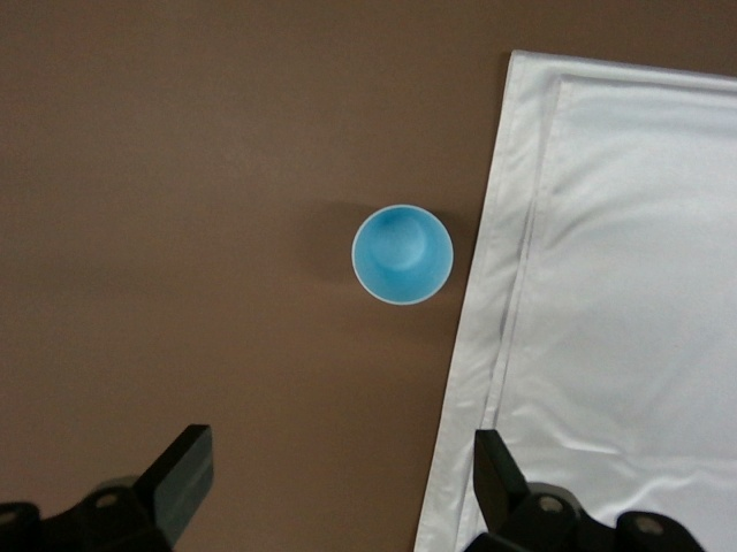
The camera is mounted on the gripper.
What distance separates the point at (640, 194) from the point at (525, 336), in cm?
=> ~16.7 cm
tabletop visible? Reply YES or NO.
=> YES
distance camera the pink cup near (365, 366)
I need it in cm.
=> This photo doesn't show any pink cup.
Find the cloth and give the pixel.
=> (622, 311)
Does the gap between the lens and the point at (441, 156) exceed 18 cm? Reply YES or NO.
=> YES
